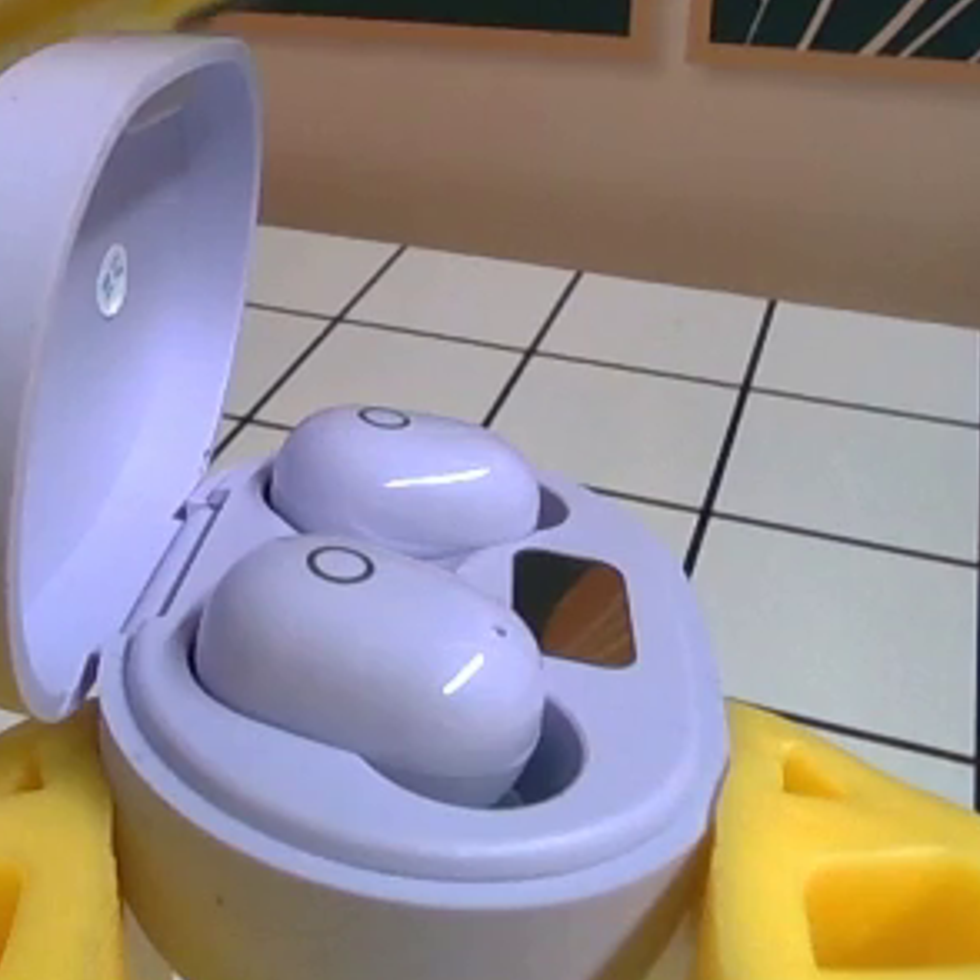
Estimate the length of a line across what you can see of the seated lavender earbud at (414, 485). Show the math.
Physical span ≈ 2.1 cm
Edges: (275, 463), (539, 505)
Span in pixels = √((539 − 275)² + (505 − 463)²) = 267 px
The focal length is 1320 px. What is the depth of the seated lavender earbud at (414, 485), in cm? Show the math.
Distance = focal length × physical span ÷ span in pixels = 1320 × 2.1 ÷ 267 = 10.4 cm
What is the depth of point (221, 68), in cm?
9.4
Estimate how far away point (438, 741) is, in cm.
7.2
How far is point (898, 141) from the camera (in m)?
0.68
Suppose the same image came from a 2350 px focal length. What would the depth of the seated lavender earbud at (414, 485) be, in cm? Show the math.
Distance = focal length × physical span ÷ span in pixels = 2350 × 2.1 ÷ 267 = 18.5 cm
